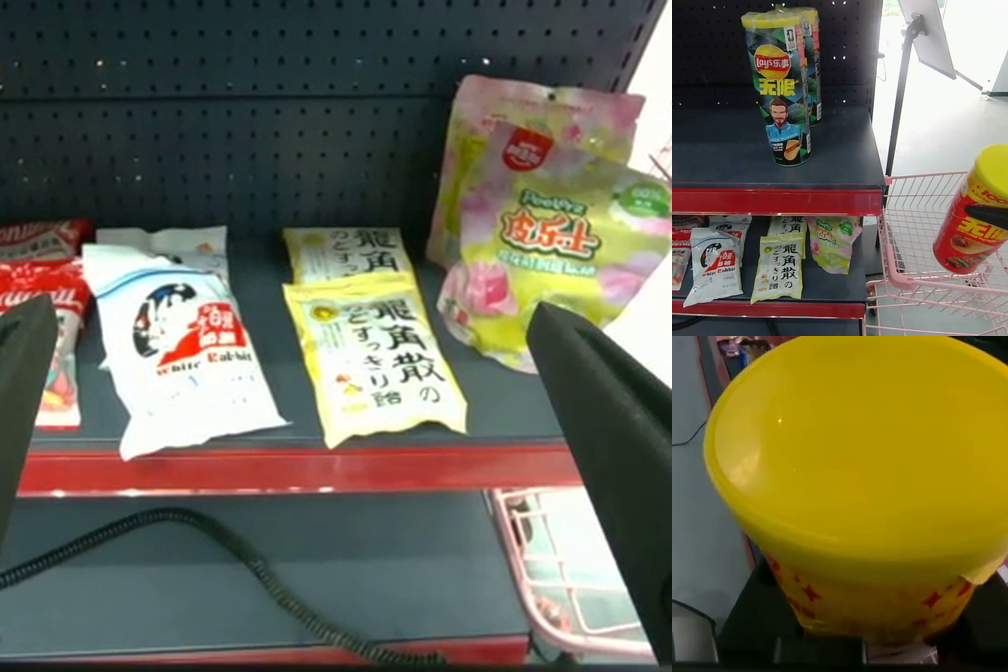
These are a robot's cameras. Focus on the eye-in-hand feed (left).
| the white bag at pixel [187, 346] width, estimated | 114 mm |
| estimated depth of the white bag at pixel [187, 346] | 491 mm |
